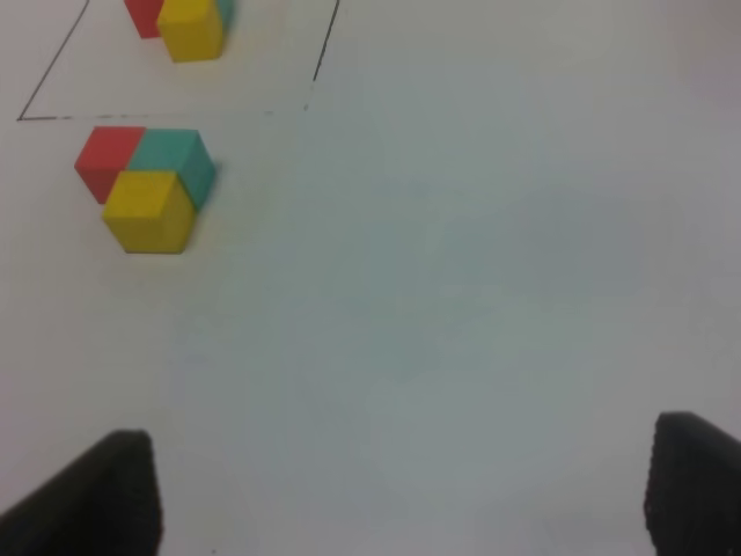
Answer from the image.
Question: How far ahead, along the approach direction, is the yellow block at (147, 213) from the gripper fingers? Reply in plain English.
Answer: Along the gripper's pointing direction, the yellow block at (147, 213) lies ahead of the fingertips by 30.1 cm.

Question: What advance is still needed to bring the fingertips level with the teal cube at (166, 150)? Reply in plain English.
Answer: In the gripper's forward direction, the gap from the tips to the teal cube at (166, 150) measures 34.5 cm.

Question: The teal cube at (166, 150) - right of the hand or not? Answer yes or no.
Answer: no

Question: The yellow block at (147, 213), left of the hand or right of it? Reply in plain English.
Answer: With the gripper as reference, the yellow block at (147, 213) sits to the left.

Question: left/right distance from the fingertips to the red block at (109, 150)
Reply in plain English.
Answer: For the fingers to line up with the red block at (109, 150), the hand should shift 15.8 cm left.

